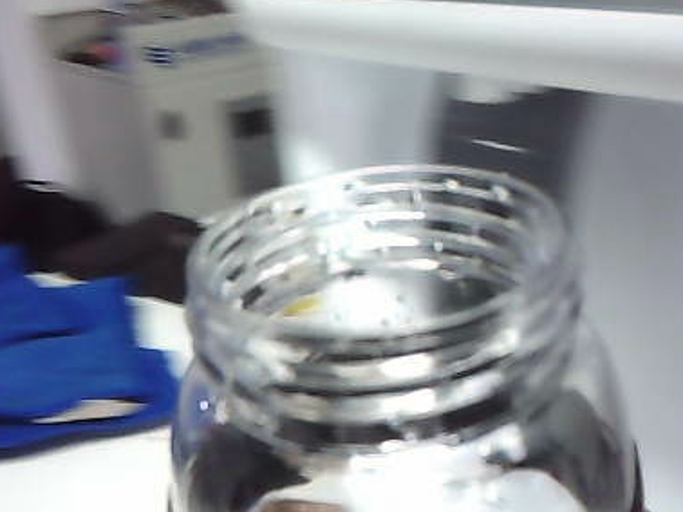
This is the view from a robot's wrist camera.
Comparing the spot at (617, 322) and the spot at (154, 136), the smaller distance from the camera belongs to the spot at (617, 322).
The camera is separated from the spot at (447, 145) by 19.9 centimeters.
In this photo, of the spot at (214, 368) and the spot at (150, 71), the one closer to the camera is the spot at (214, 368).
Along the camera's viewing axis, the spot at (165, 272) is 58.2 centimeters out.
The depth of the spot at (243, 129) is 168.8 centimeters.
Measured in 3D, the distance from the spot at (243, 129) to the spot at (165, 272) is 113.9 centimeters.
